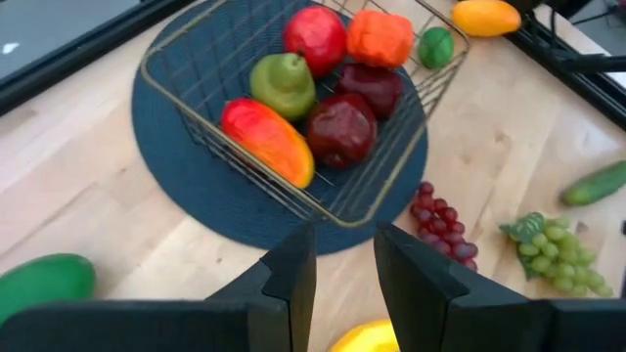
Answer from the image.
How much distance separates the camera from the surface at column 125, row 254?
Answer:
304 millimeters from the camera.
In the actual world, the surface at column 67, row 266 is how far from the surface at column 460, row 258?
Answer:
364 millimeters
Distance of the surface at column 460, row 258 from the lens?
Answer:
Somewhere near 339 millimeters.
How far apart, point to point, are the surface at column 603, row 113 and the surface at column 202, row 184?
Answer:
Roughly 706 millimeters.
What depth does the camera see the surface at column 67, row 266 at?
Answer:
The camera is 250 millimeters from the surface at column 67, row 266.
Which is nearest the camera out of the surface at column 344, row 328 and the surface at column 603, row 113?
Answer:
The surface at column 344, row 328, I think.
